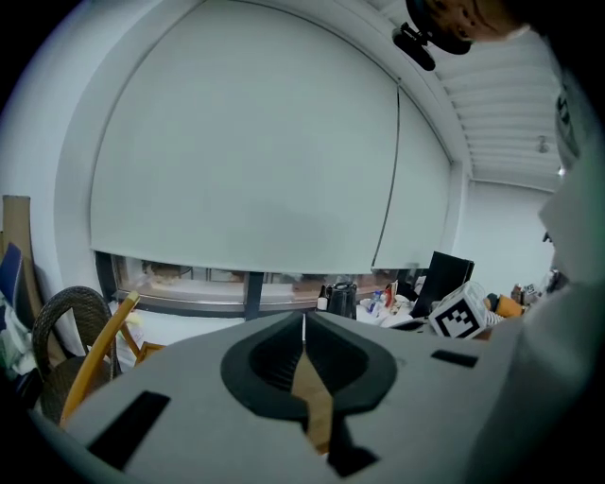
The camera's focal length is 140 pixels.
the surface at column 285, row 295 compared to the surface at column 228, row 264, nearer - the surface at column 228, row 264
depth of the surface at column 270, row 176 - 59.4 cm
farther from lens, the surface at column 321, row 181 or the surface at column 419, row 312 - the surface at column 419, row 312
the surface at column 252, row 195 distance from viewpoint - 58.3 cm
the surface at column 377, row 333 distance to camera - 6.2 cm
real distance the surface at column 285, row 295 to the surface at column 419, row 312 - 138.5 cm
